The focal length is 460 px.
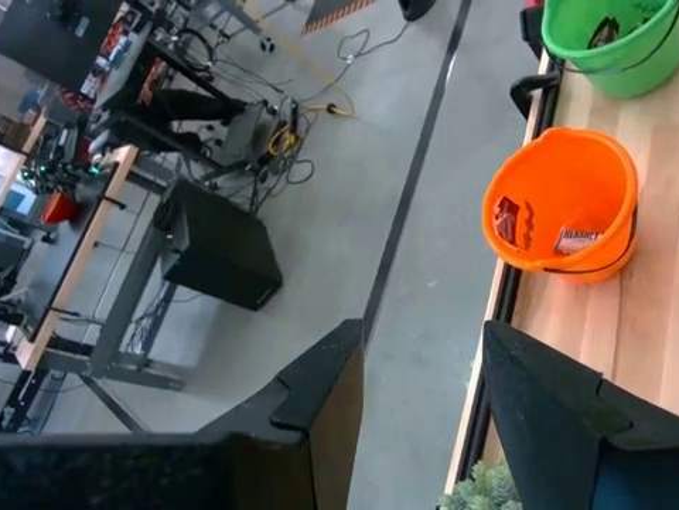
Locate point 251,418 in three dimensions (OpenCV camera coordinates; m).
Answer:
(-0.012, 0.022, 0.063)

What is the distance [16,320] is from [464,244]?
2.44 m

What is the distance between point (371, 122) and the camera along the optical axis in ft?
8.36

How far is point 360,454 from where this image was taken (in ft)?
5.73

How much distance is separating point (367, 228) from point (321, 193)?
517 millimetres

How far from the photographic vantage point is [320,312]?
224.9 cm

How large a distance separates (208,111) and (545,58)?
10.224ft

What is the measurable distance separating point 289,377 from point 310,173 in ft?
9.10

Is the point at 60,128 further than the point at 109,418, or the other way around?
the point at 109,418

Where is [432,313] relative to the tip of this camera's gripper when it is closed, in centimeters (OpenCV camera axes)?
(33.9, 20.7, 163.7)

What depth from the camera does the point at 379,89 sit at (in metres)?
2.62

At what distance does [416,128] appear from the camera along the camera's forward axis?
2246 mm

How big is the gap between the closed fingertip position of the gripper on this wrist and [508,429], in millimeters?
28

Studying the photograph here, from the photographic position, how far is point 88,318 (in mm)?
2907

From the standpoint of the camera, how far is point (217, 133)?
3750 mm

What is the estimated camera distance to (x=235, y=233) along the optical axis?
258.3 centimetres

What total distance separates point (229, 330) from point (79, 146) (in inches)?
55.44

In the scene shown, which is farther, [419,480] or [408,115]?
[408,115]

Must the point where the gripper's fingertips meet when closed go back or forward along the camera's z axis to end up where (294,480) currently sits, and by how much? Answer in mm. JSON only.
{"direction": "back", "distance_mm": 57}

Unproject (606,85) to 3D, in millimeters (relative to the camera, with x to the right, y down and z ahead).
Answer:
(350, -223, 570)

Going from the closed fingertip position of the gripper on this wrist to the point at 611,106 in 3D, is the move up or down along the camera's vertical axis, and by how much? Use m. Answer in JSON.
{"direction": "up", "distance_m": 0.228}

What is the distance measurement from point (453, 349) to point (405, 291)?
1.186ft

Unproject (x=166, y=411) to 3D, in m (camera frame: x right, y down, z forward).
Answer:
(-1.071, 0.975, 2.946)

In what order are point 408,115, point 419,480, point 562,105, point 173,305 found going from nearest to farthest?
1. point 562,105
2. point 419,480
3. point 408,115
4. point 173,305

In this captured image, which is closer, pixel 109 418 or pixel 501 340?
pixel 501 340

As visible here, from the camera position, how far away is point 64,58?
275.9 cm

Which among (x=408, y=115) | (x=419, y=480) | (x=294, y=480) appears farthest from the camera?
(x=408, y=115)
